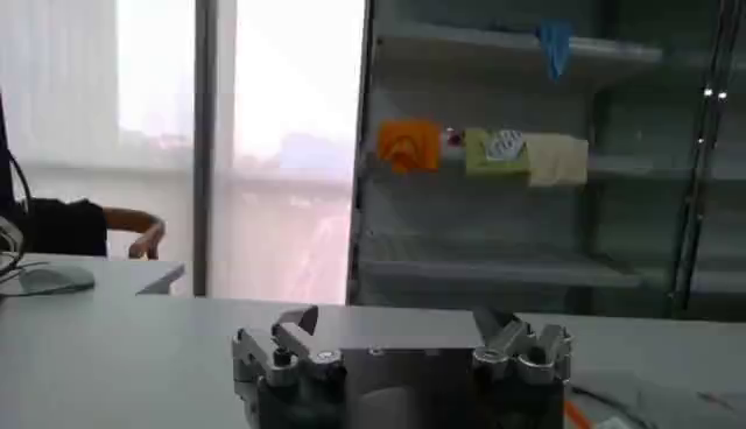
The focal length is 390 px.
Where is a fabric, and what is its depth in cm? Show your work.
Location: (557, 150)
Edges: (556, 134), (556, 184)
Apparent size = 184 - 134 = 50 px
True size ~ 15.4 cm
Distance = focal length * true size / apparent size = 390 * 15.4 / 50 = 120.1 cm
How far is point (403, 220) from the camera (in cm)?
154.3
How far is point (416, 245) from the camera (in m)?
1.405
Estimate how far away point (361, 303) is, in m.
1.558
